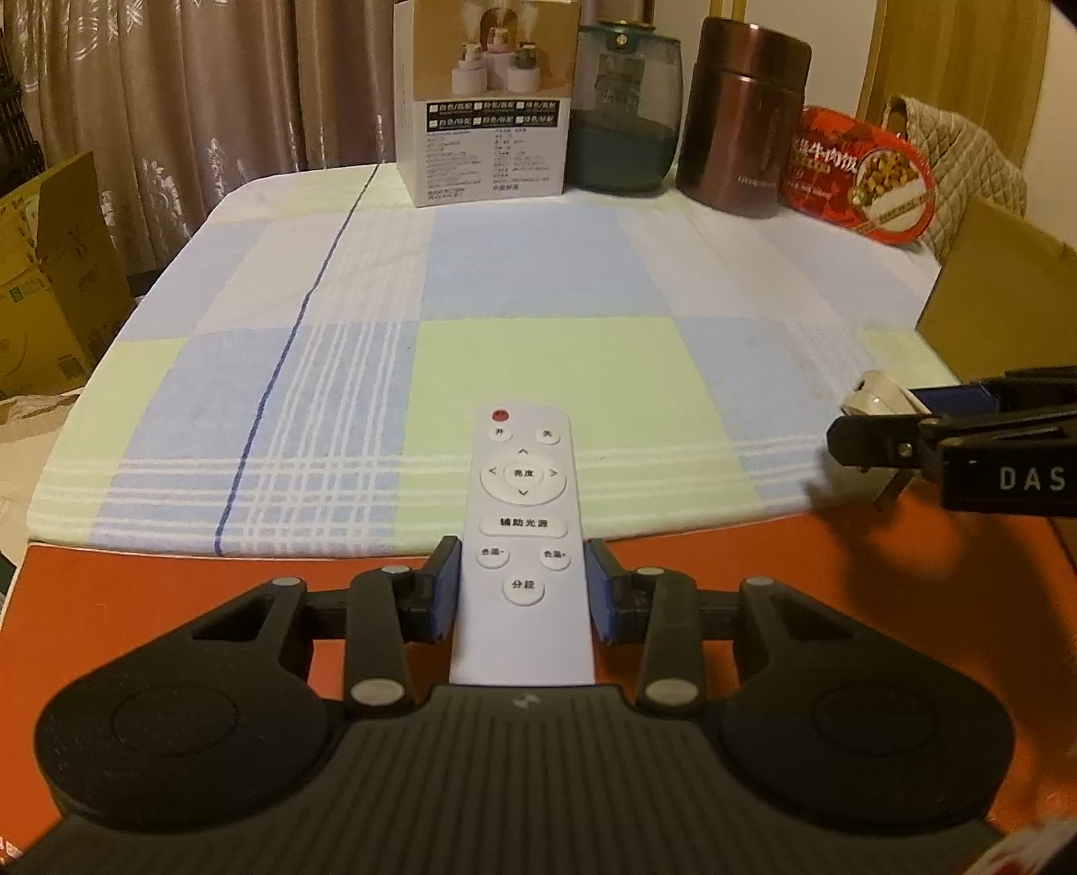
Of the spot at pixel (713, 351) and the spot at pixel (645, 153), the spot at pixel (713, 351) is lower.
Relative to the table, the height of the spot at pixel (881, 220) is 3 cm.
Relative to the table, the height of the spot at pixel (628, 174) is 2 cm.
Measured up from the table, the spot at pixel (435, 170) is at 3 cm.
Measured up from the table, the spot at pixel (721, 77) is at 13 cm.
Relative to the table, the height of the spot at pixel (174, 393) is 0 cm.
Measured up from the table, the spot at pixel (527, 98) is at 9 cm.
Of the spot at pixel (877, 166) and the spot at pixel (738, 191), the spot at pixel (877, 166) is higher.
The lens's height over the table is 16 cm.
